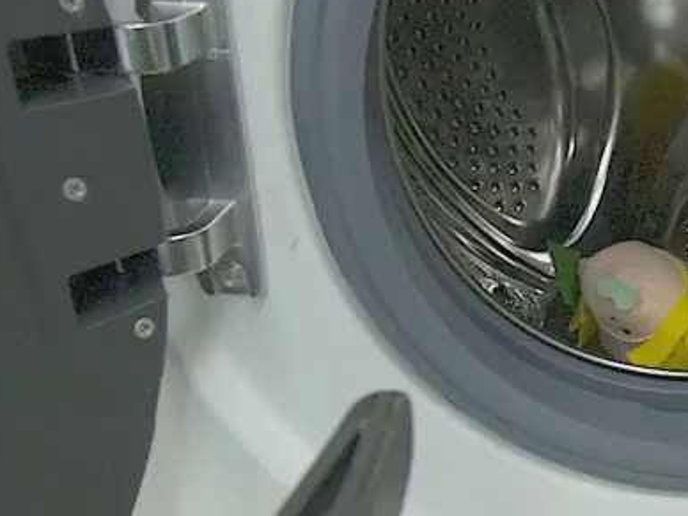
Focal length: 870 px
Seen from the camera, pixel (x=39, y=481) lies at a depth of 32.9cm.
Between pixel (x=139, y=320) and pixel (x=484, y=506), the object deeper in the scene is pixel (x=484, y=506).
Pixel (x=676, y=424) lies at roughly 40.2cm from the camera.
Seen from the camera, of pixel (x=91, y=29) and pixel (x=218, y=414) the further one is pixel (x=218, y=414).
